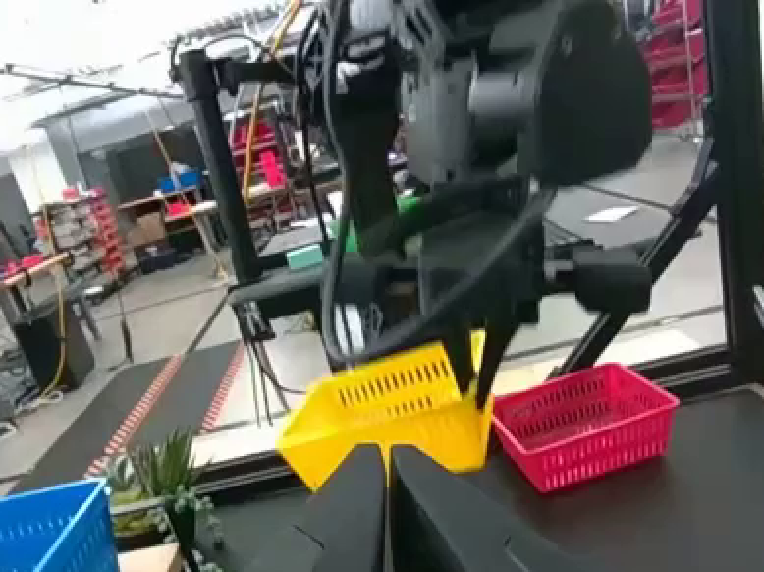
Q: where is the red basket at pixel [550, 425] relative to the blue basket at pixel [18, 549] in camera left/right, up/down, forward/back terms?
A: Right 16.9 in, up 1.8 in and forward 11.4 in
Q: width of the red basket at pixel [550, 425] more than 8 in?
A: No
